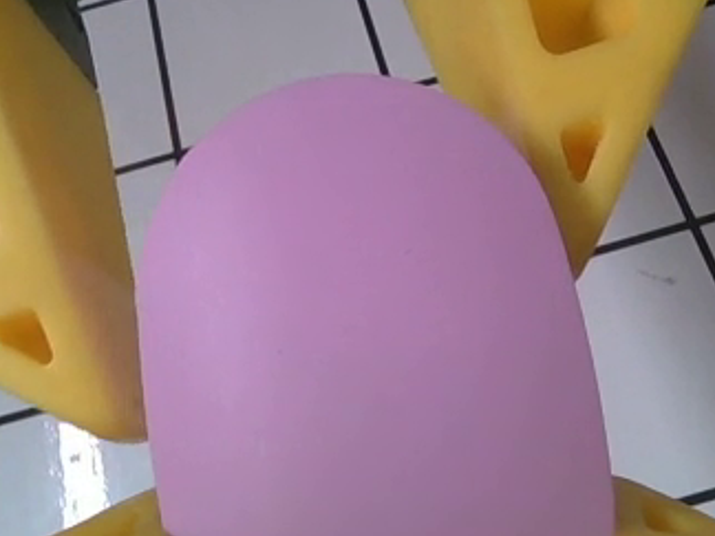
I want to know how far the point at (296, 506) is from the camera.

About 2.9 inches.

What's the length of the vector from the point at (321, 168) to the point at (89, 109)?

About 1.9 inches.

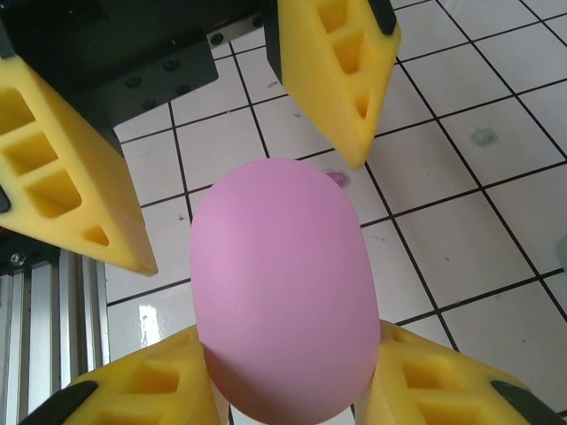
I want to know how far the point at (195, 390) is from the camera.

About 2.4 inches.

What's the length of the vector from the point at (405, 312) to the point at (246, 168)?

About 11.0 inches.

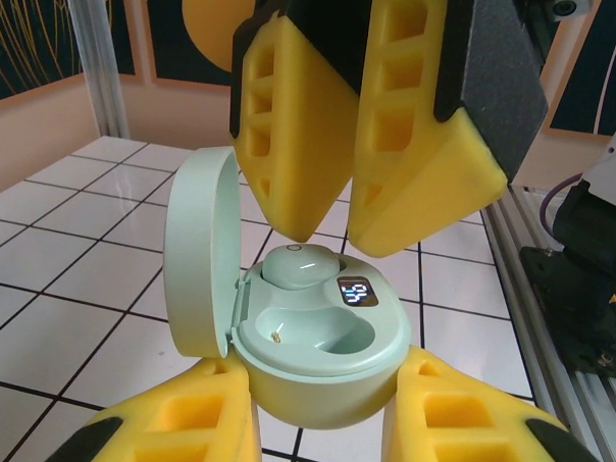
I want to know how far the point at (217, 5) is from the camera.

About 26.0 inches.

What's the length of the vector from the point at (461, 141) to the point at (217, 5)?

About 27.7 inches.

